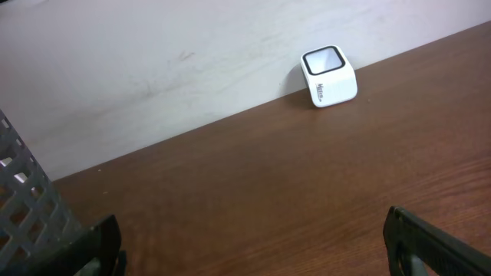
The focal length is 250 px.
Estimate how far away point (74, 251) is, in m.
0.069
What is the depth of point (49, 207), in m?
0.273
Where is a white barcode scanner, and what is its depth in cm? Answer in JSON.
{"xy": [326, 66], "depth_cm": 51.1}
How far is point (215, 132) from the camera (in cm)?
58.0
